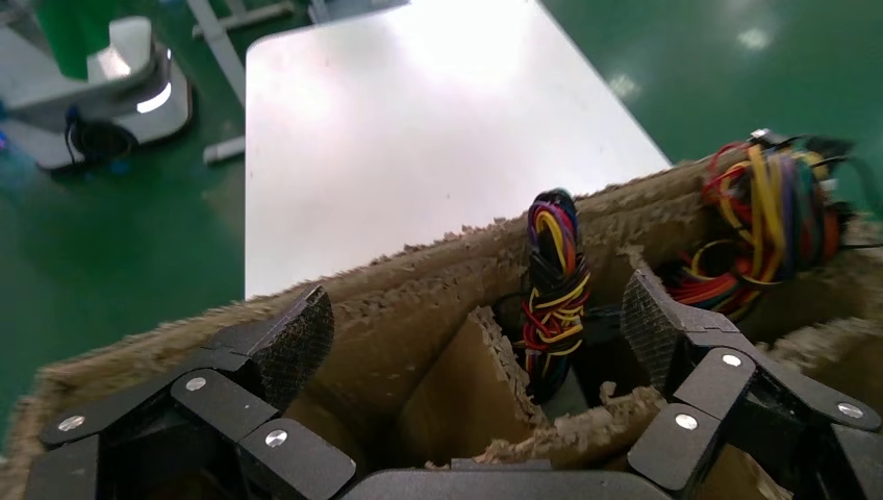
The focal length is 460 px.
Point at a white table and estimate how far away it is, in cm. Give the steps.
Location: (436, 125)
Edges: (246, 172), (589, 64)
Apparent size = sqrt((589 - 246)**2 + (172 - 64)**2) = 360 px
Real size ~ 58.9 cm
Depth = focal length * real size / apparent size = 460 * 58.9 / 360 = 75.3 cm
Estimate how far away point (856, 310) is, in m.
0.21
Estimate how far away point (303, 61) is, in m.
0.86
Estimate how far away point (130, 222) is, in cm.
160.5
